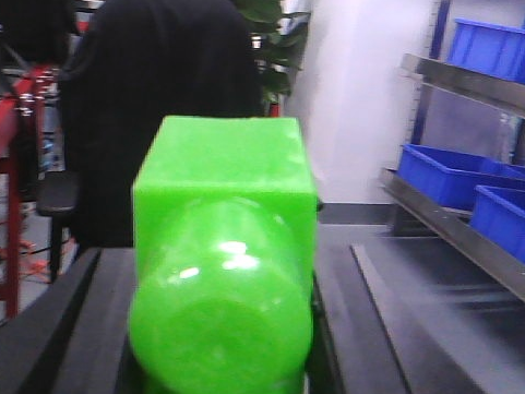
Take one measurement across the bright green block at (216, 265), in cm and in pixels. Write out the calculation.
Actual span ≈ 2.9 cm
Edges: (135, 263), (313, 269)
Span in pixels = sqrt((313 - 135)^2 + (269 - 263)^2) = 178 px
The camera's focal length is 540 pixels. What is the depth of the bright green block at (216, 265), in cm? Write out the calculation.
Depth = focal length * actual span / span in pixels = 540 * 2.9 / 178 = 8.8 cm
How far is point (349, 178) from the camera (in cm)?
258.8
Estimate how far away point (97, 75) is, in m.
1.399
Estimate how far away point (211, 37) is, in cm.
147.7
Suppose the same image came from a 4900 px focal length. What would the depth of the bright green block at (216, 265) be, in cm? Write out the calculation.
Depth = focal length * actual span / span in pixels = 4900 * 2.9 / 178 = 79.8 cm
